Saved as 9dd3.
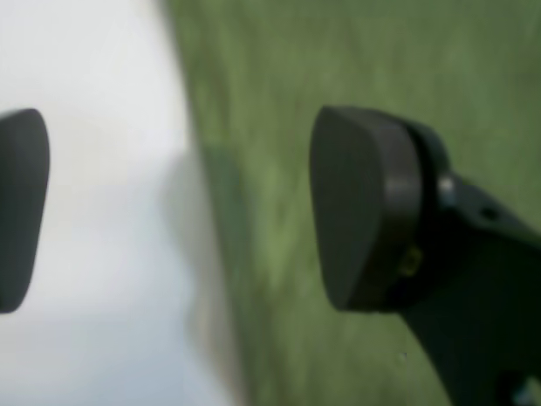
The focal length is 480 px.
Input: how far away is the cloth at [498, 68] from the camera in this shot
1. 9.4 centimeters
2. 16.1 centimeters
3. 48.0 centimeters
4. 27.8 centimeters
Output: 2
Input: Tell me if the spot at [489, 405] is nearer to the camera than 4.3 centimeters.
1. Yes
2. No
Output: 2
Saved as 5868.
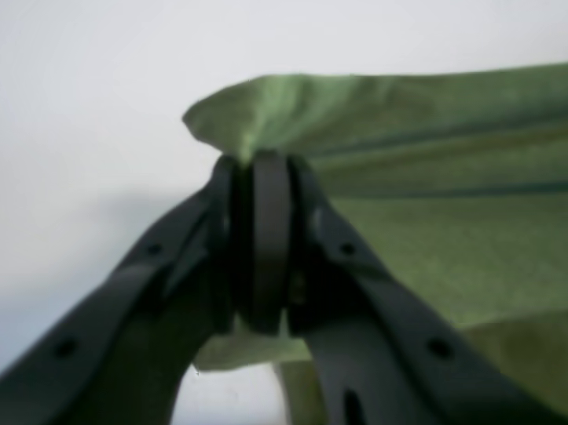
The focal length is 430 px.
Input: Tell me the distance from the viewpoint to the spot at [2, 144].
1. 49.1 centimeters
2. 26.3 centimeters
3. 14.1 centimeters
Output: 2
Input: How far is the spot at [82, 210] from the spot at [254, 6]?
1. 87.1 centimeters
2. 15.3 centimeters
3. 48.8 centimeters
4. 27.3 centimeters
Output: 2
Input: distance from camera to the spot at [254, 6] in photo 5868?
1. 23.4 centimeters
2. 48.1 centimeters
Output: 1
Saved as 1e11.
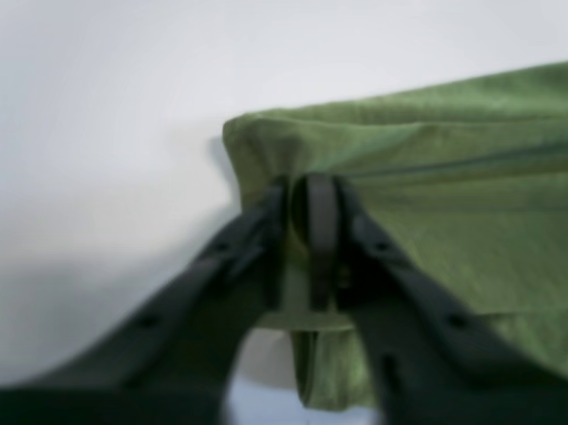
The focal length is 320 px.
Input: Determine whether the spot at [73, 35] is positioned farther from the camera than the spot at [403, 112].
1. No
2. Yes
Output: 2
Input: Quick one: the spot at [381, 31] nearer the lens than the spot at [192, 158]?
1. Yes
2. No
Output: 1
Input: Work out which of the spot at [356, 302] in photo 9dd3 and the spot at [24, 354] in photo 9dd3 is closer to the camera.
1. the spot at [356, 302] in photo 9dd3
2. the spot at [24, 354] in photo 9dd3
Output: 1
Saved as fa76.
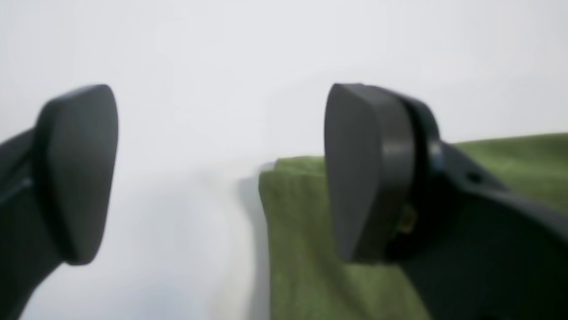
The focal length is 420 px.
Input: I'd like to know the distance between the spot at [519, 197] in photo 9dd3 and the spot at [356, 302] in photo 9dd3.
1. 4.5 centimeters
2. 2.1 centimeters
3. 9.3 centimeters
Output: 3
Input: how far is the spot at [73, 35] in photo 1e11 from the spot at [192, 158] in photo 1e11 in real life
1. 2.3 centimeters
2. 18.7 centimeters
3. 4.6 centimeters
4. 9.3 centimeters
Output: 4
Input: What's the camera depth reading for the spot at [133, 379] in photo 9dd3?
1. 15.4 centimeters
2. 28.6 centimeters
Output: 1
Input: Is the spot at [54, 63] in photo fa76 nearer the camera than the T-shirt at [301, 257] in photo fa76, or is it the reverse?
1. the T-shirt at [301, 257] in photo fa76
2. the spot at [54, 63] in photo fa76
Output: 1
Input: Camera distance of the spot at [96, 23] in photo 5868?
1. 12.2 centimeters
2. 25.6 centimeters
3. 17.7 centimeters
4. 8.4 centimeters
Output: 2
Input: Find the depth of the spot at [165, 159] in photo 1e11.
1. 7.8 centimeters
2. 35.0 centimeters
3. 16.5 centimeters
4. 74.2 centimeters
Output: 3
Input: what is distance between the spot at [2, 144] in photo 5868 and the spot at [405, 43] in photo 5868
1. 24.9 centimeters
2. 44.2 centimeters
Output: 1
